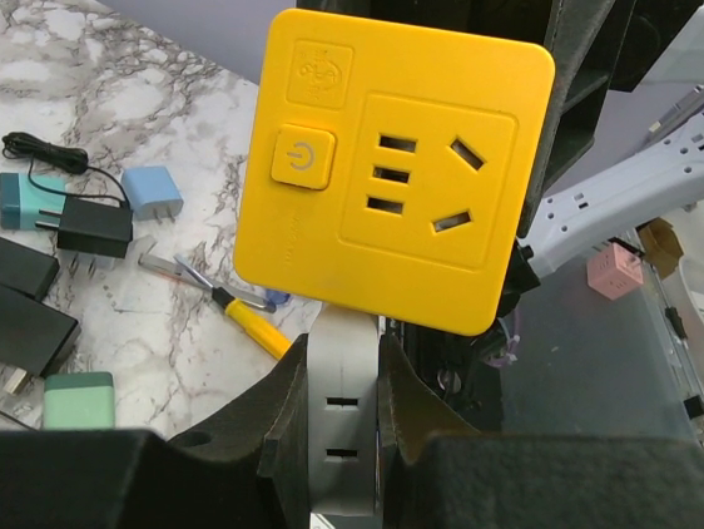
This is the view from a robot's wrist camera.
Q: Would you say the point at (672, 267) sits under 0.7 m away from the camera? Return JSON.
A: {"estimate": false}
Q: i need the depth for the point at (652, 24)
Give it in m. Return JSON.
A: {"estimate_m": 0.254}
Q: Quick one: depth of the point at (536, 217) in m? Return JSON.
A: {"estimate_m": 0.463}
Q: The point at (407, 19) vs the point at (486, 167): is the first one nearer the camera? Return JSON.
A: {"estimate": false}
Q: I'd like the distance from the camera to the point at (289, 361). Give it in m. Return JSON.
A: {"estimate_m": 0.117}
